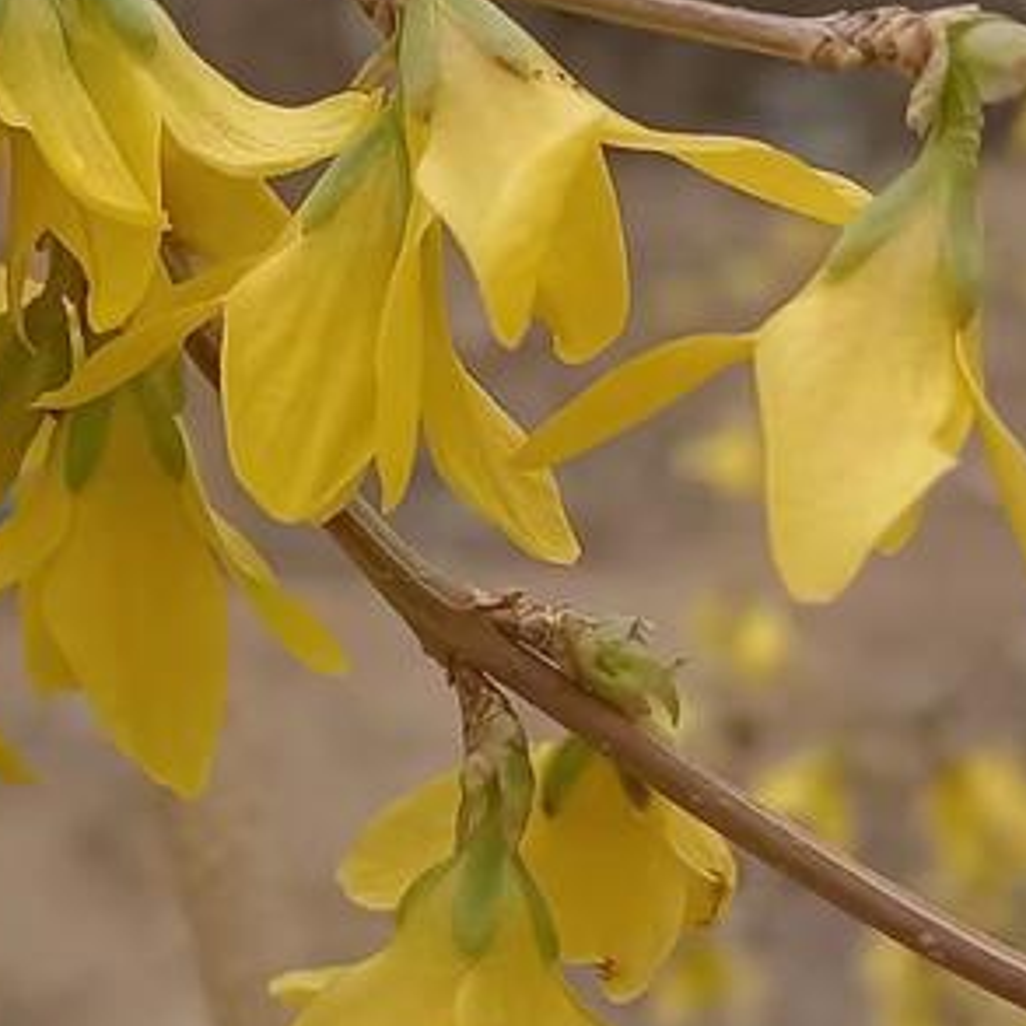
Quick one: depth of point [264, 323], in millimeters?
Somewhere near 209 millimeters.

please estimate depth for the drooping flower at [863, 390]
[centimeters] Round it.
It's 20 centimeters away.

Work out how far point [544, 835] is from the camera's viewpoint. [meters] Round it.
It's roughly 0.24 meters from the lens.

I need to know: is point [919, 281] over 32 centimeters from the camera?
No.

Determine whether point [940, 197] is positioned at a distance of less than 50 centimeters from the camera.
Yes.

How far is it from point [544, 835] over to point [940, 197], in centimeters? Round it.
Straight line: 5 centimeters.

